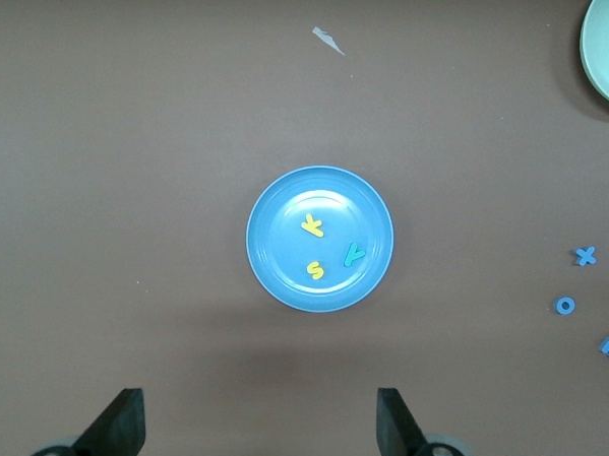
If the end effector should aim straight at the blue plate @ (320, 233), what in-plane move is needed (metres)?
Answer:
0.056 metres right and 0.049 metres up.
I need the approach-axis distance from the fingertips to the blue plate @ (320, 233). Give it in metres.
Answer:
0.387 metres.
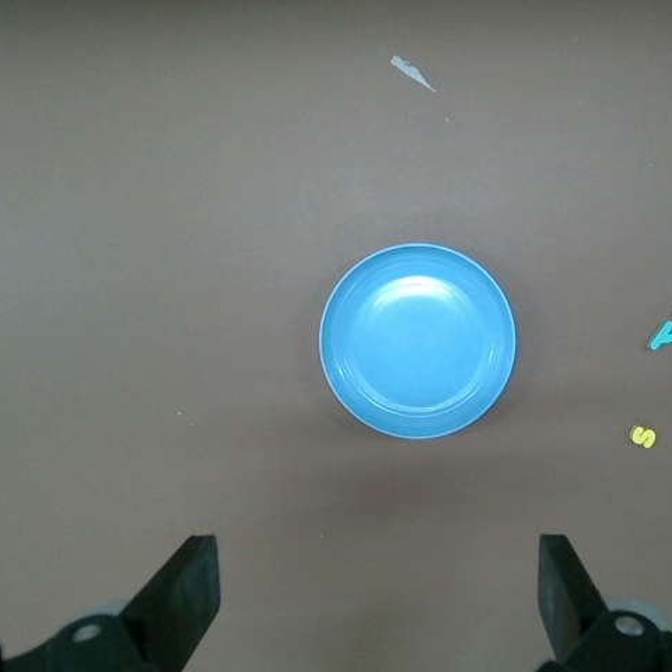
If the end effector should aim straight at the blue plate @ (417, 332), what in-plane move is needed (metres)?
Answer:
0.013 metres right and 0.037 metres up.
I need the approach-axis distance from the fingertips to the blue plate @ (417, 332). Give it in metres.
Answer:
0.405 metres.
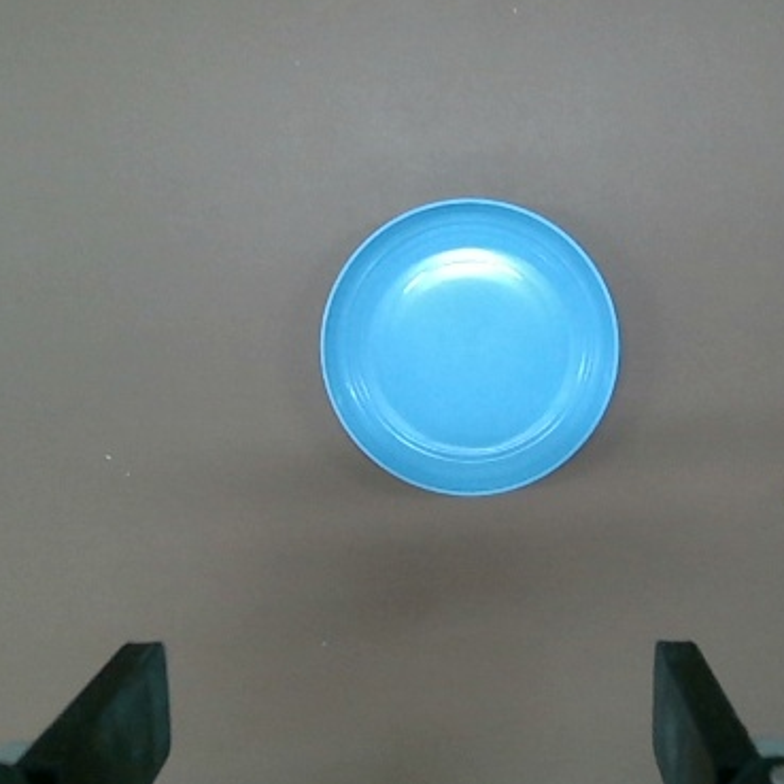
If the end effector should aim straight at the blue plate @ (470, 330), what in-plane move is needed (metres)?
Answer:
0.013 metres right and 0.040 metres up.
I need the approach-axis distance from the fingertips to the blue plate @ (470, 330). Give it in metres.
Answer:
0.405 metres.
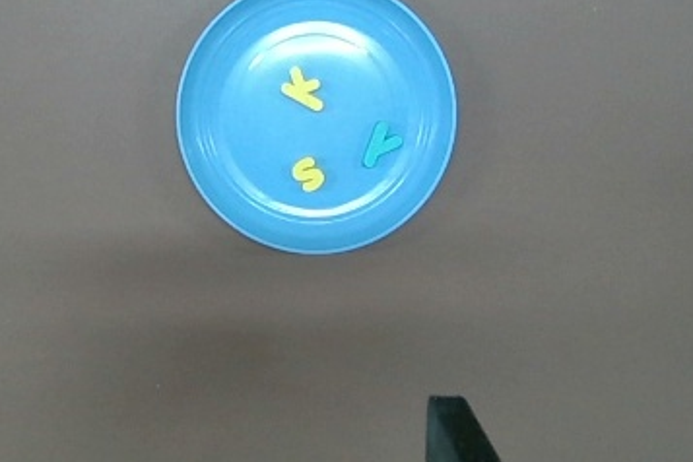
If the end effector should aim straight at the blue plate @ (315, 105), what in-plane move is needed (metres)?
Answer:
0.054 metres right and 0.045 metres up.
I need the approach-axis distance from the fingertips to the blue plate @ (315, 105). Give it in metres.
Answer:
0.390 metres.
